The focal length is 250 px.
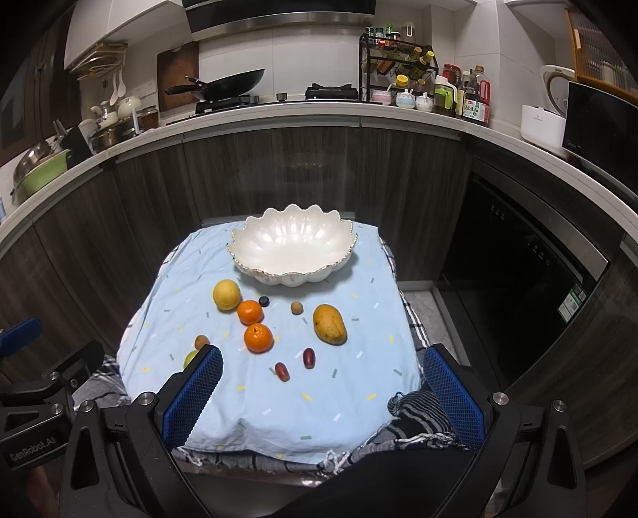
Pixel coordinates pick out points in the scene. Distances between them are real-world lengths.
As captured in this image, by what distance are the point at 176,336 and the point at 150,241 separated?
744 mm

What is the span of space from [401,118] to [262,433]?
83.1 centimetres

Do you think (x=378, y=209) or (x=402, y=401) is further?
(x=378, y=209)

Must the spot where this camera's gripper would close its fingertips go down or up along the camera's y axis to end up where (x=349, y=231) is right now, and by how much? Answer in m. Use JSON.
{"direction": "up", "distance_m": 0.134}

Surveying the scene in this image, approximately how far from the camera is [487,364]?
0.640 meters

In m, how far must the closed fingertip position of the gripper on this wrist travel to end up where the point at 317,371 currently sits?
0.248

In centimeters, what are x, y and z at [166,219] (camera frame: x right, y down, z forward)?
(-62.5, -21.9, 82.7)

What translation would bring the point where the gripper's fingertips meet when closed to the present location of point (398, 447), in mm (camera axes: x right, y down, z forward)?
(82, 153, 83)

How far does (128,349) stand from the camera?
347mm

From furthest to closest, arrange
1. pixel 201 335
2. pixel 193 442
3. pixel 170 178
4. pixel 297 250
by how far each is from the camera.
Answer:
pixel 170 178
pixel 297 250
pixel 201 335
pixel 193 442

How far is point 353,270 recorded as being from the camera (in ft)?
1.743

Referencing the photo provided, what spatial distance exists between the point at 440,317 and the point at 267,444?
3.224ft

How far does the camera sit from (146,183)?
71.5 cm

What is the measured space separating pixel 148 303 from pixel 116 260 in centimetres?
57.9

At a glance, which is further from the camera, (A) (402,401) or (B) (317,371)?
(B) (317,371)

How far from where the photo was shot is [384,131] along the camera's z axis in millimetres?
661

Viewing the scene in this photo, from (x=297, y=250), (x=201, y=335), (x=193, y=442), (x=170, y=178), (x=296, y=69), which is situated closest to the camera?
(x=193, y=442)

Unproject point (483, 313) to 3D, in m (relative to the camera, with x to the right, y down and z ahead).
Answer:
(0.534, 0.132, 0.689)

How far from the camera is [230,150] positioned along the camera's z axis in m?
0.685

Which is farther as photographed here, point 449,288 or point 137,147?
point 449,288

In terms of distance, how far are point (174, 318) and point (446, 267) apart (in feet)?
3.205

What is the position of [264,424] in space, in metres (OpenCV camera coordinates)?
(-0.079, 0.202, 0.280)

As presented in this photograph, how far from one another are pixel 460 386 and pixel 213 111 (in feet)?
3.256

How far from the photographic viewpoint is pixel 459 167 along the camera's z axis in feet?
2.384

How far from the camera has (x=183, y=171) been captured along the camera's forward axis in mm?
711

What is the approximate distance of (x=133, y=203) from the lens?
2.495 feet

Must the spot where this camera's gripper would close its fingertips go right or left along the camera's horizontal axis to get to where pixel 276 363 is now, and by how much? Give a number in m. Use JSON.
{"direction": "left", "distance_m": 0.074}
